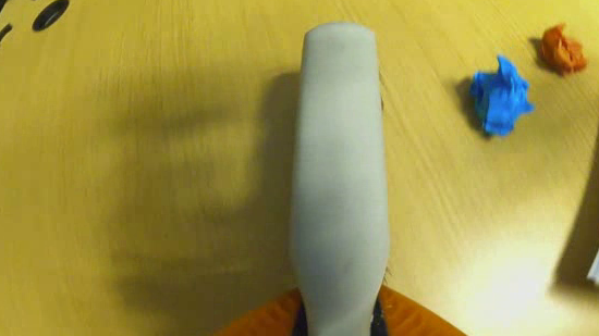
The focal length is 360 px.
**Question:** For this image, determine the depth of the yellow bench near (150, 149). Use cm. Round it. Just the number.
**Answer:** 21

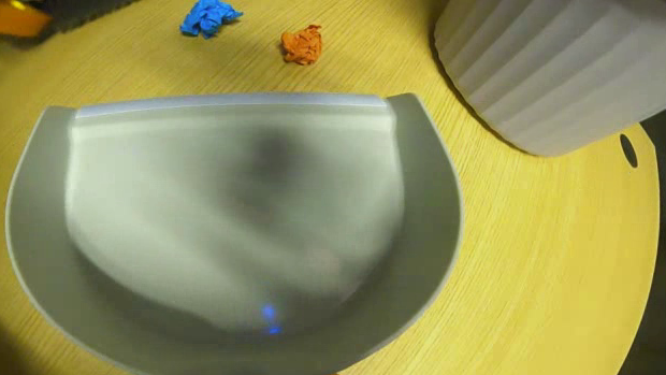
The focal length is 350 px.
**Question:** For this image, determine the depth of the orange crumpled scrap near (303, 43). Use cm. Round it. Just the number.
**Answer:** 25

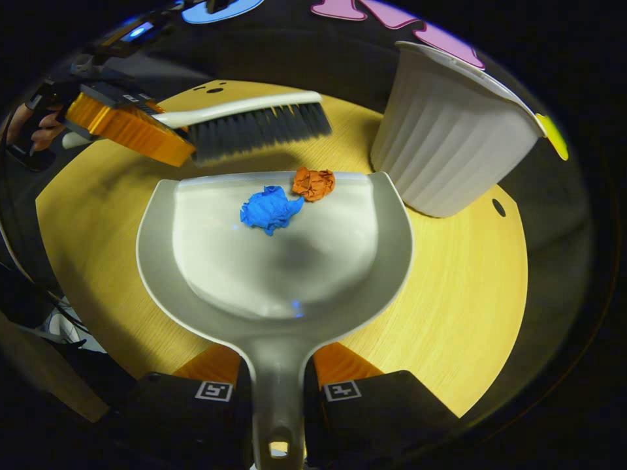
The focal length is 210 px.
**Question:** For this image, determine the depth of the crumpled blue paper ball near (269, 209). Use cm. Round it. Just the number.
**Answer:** 17

